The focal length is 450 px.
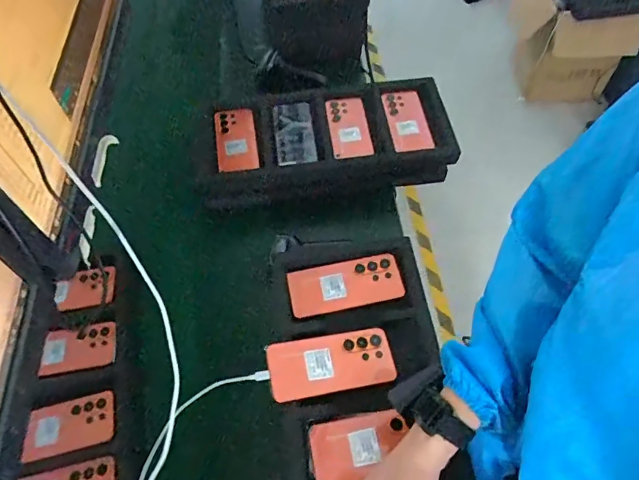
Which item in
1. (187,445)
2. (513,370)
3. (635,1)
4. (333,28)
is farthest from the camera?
(635,1)

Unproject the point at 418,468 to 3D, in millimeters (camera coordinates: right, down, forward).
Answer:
(94, 217, 425)

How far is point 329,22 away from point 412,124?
366 mm

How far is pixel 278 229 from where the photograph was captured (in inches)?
33.45

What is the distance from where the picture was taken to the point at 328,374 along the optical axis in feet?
2.048

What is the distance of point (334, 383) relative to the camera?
61.9 cm

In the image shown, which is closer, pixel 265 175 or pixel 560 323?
pixel 560 323

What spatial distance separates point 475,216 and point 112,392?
208.9 centimetres

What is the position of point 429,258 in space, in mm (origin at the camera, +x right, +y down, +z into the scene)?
(433, 73, 1783)

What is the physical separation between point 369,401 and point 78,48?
0.530 metres

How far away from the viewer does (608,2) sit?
4.587 ft

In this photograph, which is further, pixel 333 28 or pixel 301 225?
pixel 333 28

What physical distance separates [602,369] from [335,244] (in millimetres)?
576

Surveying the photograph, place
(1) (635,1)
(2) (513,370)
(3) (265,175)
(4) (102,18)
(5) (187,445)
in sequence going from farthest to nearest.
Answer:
1. (1) (635,1)
2. (3) (265,175)
3. (5) (187,445)
4. (4) (102,18)
5. (2) (513,370)

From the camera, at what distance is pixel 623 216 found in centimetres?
26.6

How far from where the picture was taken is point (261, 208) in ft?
2.881

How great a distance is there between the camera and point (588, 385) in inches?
11.85

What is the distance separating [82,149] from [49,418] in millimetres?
539

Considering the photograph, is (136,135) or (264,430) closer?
(264,430)

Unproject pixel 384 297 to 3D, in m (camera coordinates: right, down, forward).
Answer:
(0.101, 0.089, 0.699)

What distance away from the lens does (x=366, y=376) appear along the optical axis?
2.066 ft

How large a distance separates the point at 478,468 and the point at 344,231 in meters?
0.461

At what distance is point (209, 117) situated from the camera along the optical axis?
950 mm
